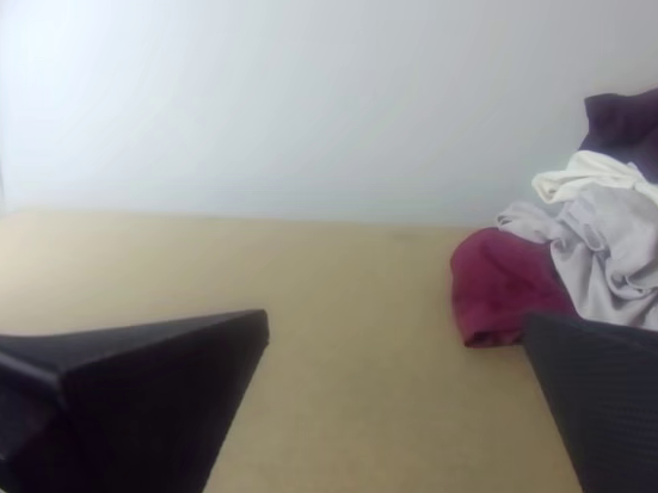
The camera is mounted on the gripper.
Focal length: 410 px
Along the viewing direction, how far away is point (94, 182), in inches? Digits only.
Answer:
33.5
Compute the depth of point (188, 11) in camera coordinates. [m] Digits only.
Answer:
0.635
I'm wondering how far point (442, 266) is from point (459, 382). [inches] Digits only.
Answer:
7.3
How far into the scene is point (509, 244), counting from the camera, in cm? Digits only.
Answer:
34.2
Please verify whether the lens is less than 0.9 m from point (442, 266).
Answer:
Yes
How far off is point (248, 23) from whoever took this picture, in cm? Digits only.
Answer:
61.8
